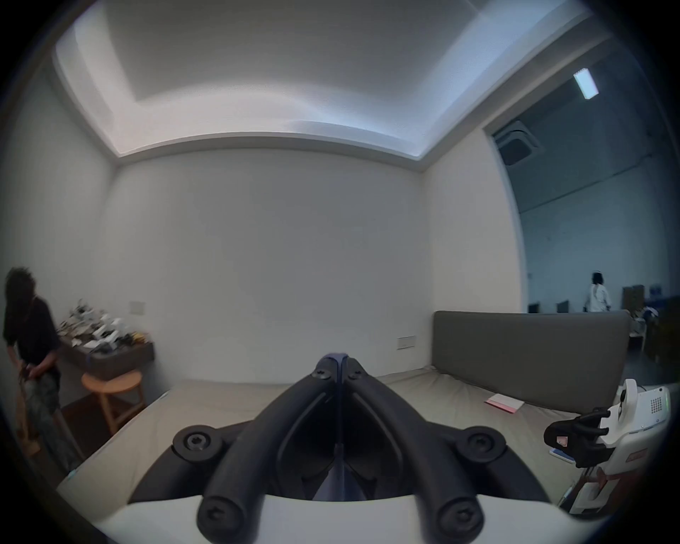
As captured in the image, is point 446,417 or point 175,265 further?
point 175,265

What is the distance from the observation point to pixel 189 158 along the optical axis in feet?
4.093

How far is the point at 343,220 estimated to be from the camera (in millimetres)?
1514

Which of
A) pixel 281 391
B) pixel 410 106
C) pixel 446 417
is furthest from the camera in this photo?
pixel 410 106

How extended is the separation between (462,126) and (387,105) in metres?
0.713

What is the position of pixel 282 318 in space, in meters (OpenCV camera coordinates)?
(-0.393, 0.310, 1.316)

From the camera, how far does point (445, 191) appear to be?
1494 mm

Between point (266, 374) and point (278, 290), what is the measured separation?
1.993 feet

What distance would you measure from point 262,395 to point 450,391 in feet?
3.937

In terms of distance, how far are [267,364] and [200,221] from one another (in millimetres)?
1156

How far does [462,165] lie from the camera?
4.166ft

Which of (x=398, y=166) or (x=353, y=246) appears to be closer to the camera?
(x=353, y=246)

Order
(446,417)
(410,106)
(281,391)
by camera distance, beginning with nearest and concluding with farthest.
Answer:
(446,417), (281,391), (410,106)

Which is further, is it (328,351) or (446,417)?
(328,351)

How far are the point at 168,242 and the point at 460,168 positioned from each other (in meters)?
2.366

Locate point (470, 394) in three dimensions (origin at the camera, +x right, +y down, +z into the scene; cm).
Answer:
(81.2, 75.8, 93.7)

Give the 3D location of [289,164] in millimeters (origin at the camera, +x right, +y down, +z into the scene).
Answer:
(-418, -884, 1460)

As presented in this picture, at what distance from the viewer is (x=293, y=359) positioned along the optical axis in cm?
129.8

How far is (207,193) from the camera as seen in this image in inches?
50.02

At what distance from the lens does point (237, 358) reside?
3.928 ft

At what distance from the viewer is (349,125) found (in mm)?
1572

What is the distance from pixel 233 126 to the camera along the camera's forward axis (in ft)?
4.206

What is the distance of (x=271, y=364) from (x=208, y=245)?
0.949 m
